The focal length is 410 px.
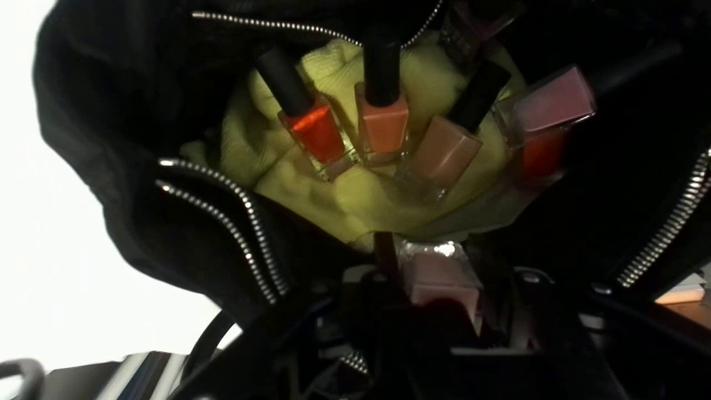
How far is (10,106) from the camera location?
27.6 centimetres

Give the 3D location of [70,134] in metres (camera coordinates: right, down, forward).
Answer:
(-0.082, -0.020, 0.117)

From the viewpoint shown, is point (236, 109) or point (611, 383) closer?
point (611, 383)

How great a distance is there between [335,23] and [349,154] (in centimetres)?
7.1

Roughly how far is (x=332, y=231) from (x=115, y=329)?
0.275 metres

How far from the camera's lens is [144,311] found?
0.370 meters

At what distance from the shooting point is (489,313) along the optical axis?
0.139 m

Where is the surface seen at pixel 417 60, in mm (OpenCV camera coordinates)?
(31, -75, 214)

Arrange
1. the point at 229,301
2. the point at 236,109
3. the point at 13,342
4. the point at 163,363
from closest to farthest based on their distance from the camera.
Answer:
the point at 229,301 < the point at 236,109 < the point at 13,342 < the point at 163,363

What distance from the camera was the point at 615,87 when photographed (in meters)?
0.191

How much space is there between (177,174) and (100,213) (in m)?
0.234

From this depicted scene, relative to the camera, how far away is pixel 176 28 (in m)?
0.153

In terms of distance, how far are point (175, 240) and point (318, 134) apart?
10.3 cm

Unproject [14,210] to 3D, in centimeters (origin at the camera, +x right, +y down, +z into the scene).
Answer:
(-27.0, 0.6, 32.0)

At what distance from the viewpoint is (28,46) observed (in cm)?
25.4

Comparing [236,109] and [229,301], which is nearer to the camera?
[229,301]

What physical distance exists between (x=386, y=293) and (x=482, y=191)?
0.143 m

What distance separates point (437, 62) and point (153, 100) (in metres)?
0.141

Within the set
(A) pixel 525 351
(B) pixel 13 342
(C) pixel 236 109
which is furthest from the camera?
(B) pixel 13 342

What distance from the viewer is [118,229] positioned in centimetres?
12.1

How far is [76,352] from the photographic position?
409mm

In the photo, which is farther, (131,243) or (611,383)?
(131,243)

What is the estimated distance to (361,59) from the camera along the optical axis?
0.216 metres
